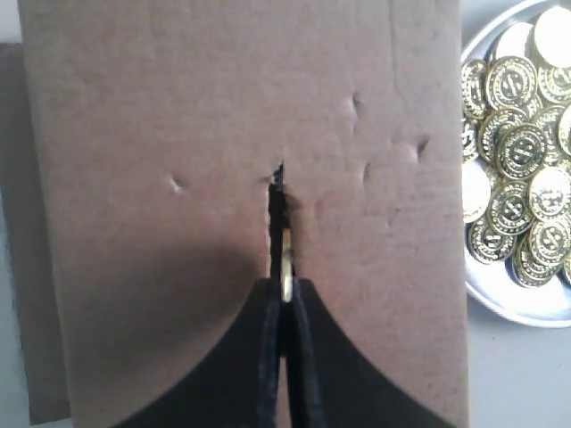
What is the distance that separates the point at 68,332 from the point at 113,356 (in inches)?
0.59

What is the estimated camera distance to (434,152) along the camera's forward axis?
0.489 feet

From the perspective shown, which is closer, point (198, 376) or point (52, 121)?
point (198, 376)

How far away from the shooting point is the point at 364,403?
6.4 cm

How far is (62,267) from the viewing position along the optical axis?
0.128 metres

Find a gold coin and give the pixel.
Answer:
(287, 268)

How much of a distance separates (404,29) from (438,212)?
62 mm

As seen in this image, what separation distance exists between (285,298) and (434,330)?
0.078m

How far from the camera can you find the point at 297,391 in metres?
0.081

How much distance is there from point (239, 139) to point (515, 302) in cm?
23.3

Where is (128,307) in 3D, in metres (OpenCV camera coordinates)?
(-0.046, 0.034, 0.132)

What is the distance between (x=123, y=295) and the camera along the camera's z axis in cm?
13.2

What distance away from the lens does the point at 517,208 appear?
0.278 m

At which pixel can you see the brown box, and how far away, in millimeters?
(179, 125), 130 millimeters

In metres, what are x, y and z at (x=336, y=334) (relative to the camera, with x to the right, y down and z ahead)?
(0.011, 0.028, 0.087)

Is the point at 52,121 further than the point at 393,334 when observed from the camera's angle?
No

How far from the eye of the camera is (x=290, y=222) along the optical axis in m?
0.141

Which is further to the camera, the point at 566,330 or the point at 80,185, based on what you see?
the point at 566,330

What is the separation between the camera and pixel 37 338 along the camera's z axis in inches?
8.86
